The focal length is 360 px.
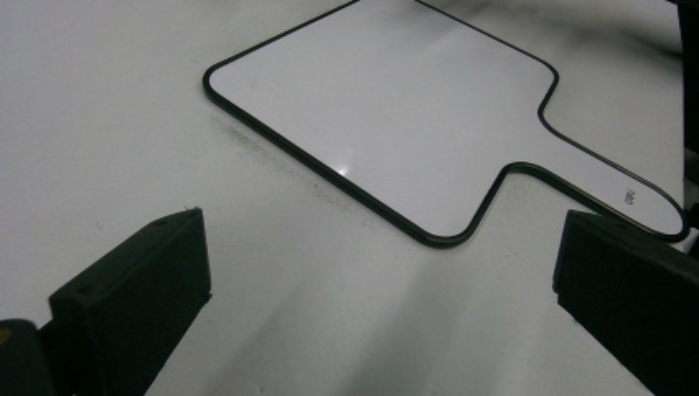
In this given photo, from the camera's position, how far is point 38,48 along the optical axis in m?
0.191

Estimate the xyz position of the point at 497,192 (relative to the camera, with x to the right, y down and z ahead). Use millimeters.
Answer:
(75, -3, 182)

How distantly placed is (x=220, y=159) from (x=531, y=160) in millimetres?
163

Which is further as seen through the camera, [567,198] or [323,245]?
[567,198]

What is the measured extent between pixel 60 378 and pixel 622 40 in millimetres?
444

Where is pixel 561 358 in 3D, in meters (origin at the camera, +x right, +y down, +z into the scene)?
(0.081, 0.061, 0.135)

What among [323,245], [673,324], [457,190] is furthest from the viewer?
[457,190]

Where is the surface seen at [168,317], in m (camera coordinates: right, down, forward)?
(-0.037, 0.025, 0.074)

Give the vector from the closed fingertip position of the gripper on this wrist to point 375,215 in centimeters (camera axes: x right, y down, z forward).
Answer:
(0.2, 0.0, 4.7)

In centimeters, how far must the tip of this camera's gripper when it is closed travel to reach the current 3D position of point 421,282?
4.5

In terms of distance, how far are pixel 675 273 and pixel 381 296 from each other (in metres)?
0.092

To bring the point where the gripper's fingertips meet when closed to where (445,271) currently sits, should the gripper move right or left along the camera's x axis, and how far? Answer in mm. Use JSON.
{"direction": "right", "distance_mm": 31}

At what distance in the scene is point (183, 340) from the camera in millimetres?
117

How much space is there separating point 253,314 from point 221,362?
0.058 ft

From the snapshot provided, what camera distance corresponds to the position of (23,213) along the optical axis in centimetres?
13.4

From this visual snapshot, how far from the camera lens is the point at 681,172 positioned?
22.3 cm

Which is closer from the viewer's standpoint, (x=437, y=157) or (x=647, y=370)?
(x=647, y=370)

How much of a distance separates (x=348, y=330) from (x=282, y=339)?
23 mm

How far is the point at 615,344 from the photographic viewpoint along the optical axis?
0.075 metres

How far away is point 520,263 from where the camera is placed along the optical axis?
0.159m

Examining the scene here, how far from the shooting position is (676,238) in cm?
17.8

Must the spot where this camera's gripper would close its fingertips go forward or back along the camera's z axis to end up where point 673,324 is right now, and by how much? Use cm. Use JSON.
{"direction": "back", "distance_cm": 5.0}

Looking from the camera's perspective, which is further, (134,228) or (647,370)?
(134,228)

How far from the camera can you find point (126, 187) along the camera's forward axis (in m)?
0.148

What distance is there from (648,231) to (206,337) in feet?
0.686

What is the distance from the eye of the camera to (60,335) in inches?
2.16

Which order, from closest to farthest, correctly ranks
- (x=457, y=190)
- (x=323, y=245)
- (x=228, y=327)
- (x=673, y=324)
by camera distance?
(x=673, y=324), (x=228, y=327), (x=323, y=245), (x=457, y=190)
